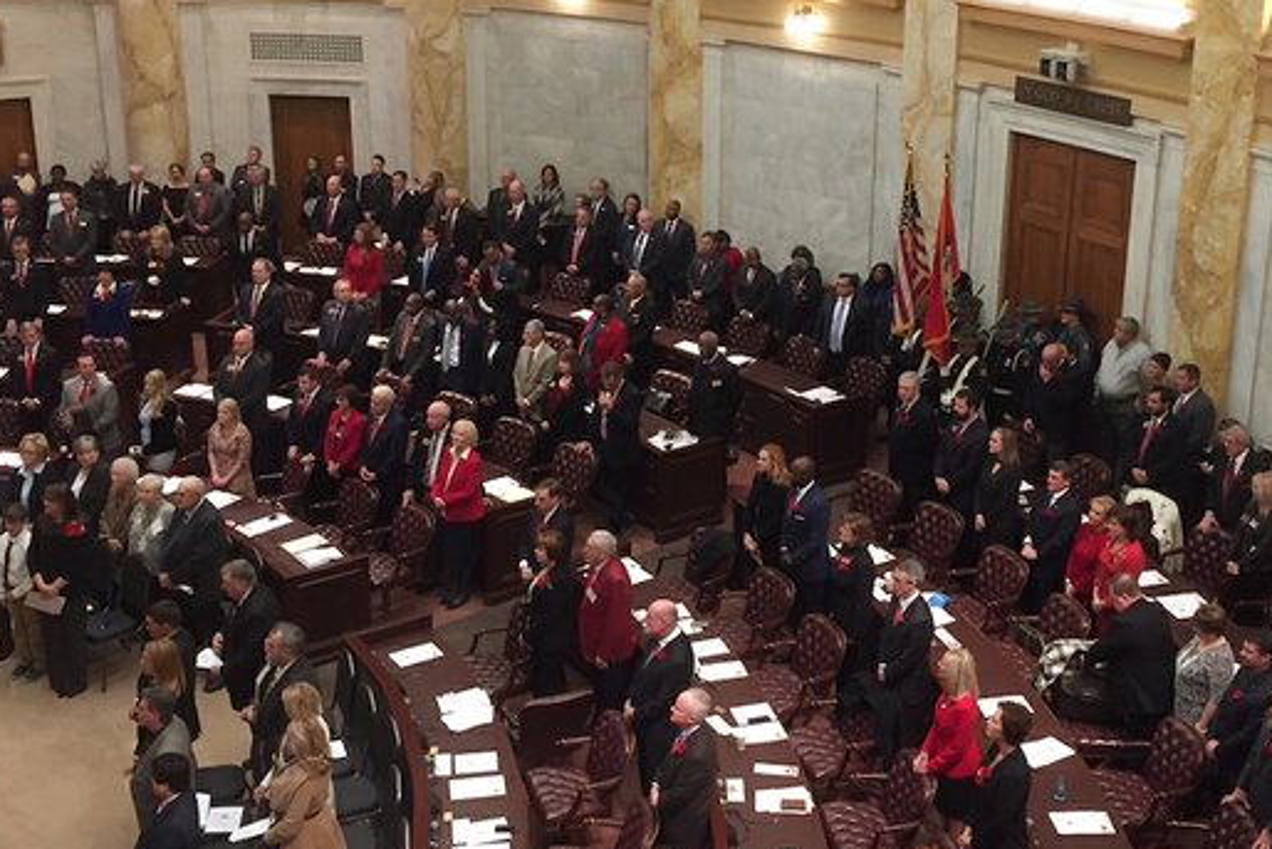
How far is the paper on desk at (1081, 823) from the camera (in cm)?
810.2
